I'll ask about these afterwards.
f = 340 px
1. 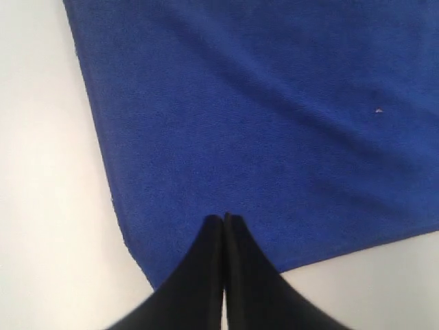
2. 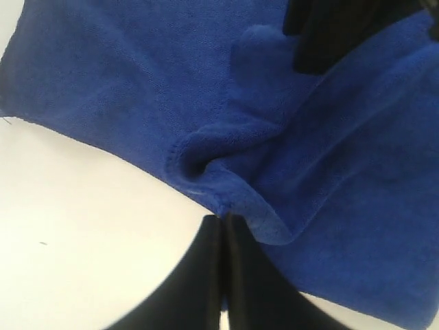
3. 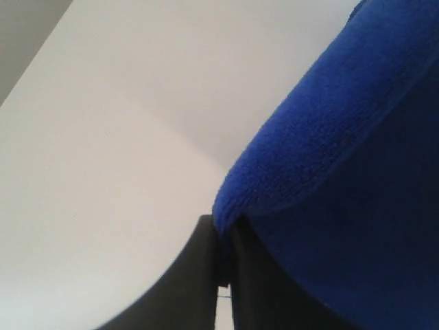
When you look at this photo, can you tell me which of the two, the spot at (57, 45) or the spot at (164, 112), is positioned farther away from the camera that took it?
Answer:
the spot at (57, 45)
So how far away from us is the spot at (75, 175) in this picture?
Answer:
roughly 0.297 m
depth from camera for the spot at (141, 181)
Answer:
roughly 0.265 m
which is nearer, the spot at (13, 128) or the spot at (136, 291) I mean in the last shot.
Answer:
the spot at (136, 291)
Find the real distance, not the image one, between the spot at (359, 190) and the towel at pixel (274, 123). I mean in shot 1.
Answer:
roughly 0.083 m
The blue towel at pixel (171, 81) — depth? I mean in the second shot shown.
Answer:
roughly 0.261 m
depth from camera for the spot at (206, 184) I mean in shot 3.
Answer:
roughly 0.240 m
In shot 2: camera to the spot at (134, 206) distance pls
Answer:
roughly 0.280 m
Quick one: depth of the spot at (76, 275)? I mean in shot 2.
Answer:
roughly 0.285 m
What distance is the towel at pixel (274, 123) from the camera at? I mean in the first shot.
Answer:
roughly 0.249 m
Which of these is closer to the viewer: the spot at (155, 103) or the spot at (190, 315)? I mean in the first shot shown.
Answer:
the spot at (190, 315)
